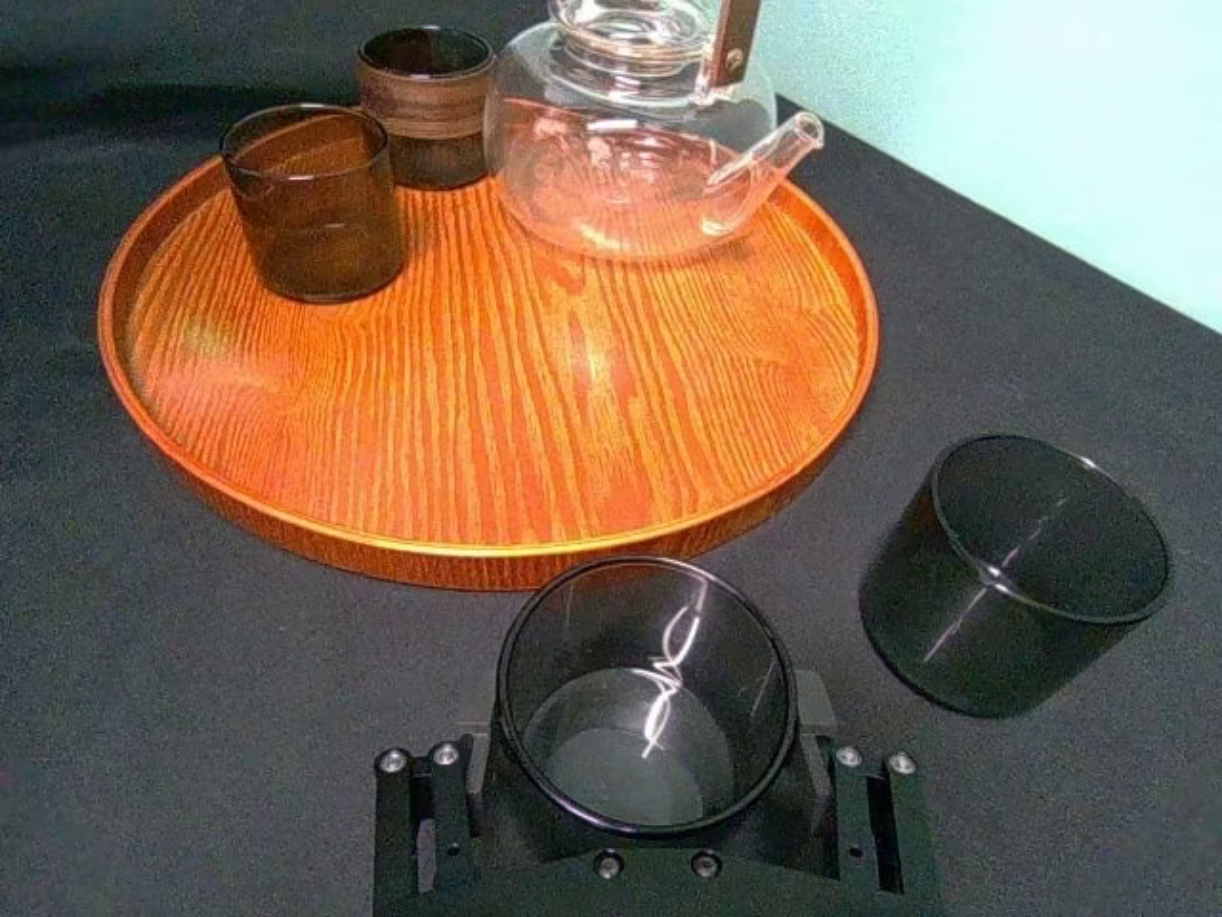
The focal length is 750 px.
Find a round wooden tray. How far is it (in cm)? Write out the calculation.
Position in the image: (499, 383)
Opposite edges: (107, 366), (865, 396)
Size in pixels = √((865 − 107)² + (396 − 366)²) = 759 px
Actual size ≈ 28.2 cm
Distance from the camera = focal length × actual size ÷ size in pixels = 750 × 28.2 ÷ 759 = 27.9 cm
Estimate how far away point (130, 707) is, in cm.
20.7
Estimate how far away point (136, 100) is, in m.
0.445
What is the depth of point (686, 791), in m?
0.192
